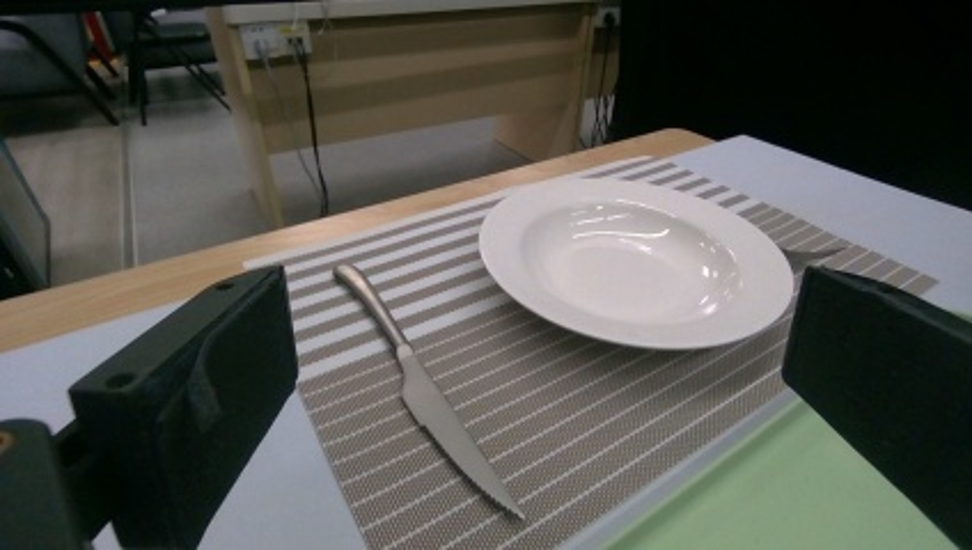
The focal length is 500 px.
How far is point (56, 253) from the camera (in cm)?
162.2
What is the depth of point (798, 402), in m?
0.268
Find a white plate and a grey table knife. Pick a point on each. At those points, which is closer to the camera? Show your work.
White plate: at (629, 260), depth: about 38.9 cm
Grey table knife: at (422, 397), depth: about 27.7 cm
Compare the depths: 27.7 < 38.9
Closer: grey table knife
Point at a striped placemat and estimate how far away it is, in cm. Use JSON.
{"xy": [585, 411], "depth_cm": 27.7}
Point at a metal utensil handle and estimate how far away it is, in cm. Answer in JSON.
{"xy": [349, 276], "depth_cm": 36.2}
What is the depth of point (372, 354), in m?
0.308
